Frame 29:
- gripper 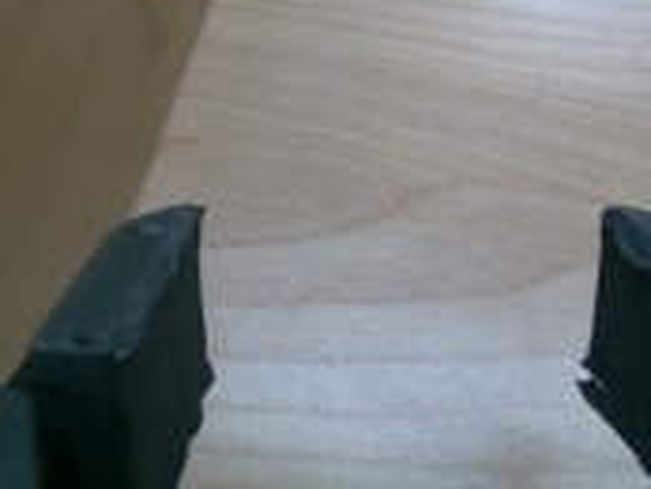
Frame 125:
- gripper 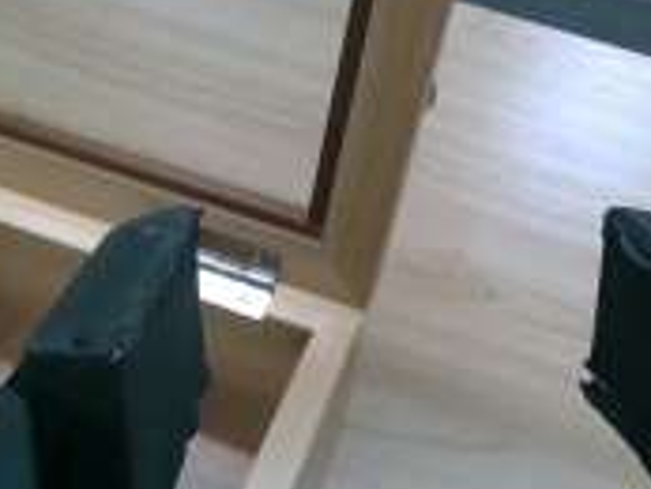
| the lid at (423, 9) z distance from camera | 0.195m |
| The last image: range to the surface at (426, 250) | 0.345m |
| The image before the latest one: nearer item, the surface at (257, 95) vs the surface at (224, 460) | the surface at (224, 460) |
